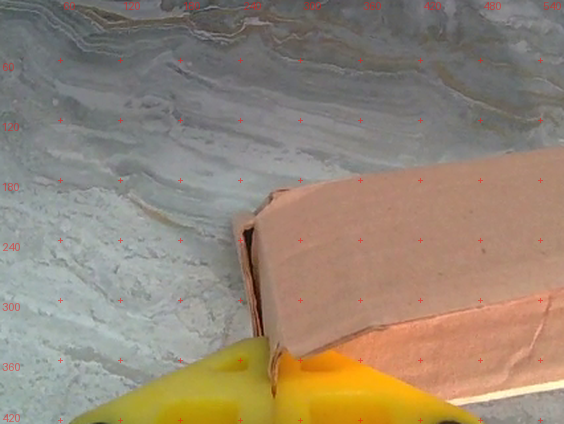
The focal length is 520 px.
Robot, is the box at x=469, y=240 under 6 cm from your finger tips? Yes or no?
Yes

